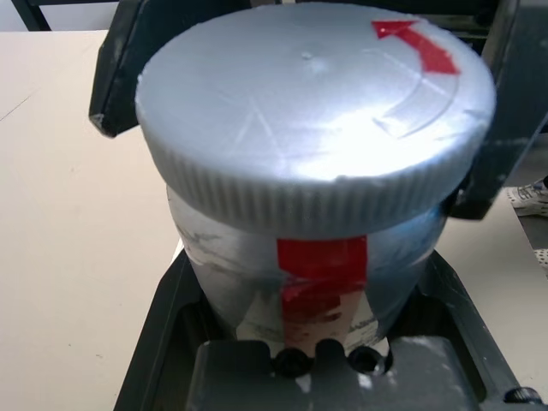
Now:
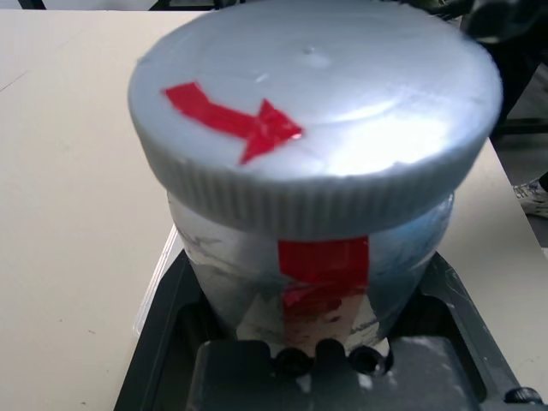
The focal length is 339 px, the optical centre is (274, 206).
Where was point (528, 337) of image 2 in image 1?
[526, 347]
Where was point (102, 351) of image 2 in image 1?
[110, 368]
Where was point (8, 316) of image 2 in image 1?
[20, 335]
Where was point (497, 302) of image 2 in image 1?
[495, 313]
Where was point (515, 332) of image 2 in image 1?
[513, 342]
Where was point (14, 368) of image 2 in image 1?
[26, 387]
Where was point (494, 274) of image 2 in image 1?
[491, 284]
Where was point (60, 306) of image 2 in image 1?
[69, 325]
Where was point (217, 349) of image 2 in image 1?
on the gripper
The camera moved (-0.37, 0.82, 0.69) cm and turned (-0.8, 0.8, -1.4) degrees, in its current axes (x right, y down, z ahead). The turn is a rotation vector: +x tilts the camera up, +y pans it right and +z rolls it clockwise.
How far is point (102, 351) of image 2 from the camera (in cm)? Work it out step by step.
Same point in image 1: (110, 368)
Lens distortion: small
With the camera's turn undone = (110, 368) rotated by (0.8, -0.8, 1.4) degrees = (101, 359)
Disparity in y = 359 − 351 = 8 px, too small to triangulate
Depth ≈ 19.0 cm
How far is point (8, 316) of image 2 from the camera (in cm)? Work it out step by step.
Same point in image 1: (20, 335)
Lens distortion: small
With the camera's turn undone = (20, 335) rotated by (0.8, -0.8, 1.4) degrees = (11, 325)
Disparity in y = 325 − 316 = 9 px, too small to triangulate
Depth ≈ 20.5 cm
